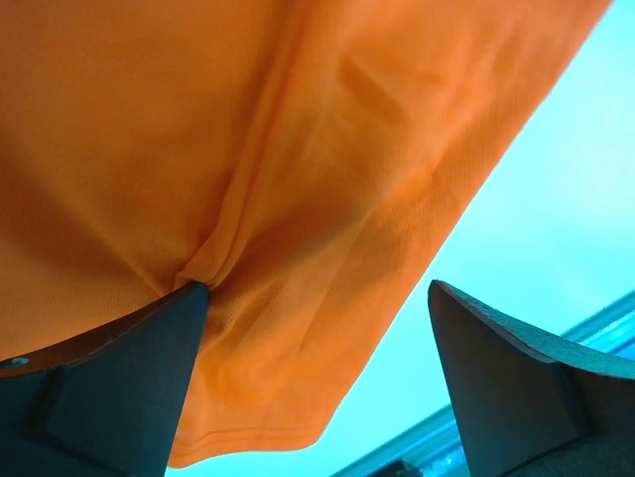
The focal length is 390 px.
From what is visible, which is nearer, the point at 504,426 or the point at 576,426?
the point at 576,426

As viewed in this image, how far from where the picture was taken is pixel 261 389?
19.0 cm

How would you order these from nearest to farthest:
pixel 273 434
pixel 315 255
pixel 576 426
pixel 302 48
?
pixel 576 426, pixel 302 48, pixel 315 255, pixel 273 434

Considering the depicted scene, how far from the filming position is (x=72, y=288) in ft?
0.43

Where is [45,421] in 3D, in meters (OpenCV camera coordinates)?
(-0.045, 0.029, 0.063)

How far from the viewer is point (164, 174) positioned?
12.2cm

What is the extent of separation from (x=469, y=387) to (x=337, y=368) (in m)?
0.10

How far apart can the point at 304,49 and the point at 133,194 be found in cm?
6.8

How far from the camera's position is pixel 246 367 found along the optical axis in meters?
0.18

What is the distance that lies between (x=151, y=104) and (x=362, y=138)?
0.07 m

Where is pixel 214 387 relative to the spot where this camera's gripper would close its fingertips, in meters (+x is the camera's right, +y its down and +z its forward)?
(-0.046, 0.048, 0.027)

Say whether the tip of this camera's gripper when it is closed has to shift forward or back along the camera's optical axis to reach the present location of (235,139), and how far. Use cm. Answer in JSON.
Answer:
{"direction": "back", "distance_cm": 2.6}

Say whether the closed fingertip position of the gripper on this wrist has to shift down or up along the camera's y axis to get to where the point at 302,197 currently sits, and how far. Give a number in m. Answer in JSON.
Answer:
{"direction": "up", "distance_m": 0.034}

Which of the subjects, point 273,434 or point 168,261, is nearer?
point 168,261

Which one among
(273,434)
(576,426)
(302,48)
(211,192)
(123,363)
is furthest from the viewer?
(273,434)

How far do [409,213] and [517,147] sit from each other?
0.168 ft

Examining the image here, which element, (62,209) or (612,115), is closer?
(62,209)

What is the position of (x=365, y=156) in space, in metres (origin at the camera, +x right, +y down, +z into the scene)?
(0.016, -0.031, 0.136)

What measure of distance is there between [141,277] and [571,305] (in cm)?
29.1

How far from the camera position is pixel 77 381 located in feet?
0.23

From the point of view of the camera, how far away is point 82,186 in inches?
4.51

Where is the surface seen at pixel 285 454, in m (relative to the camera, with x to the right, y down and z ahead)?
(-0.025, 0.150, 0.278)

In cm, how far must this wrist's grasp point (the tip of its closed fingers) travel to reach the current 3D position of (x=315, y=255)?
1.3

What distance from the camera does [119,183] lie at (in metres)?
0.12

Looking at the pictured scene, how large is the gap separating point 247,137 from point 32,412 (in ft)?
0.29

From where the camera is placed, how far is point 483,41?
0.409ft

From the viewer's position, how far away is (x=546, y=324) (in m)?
0.29
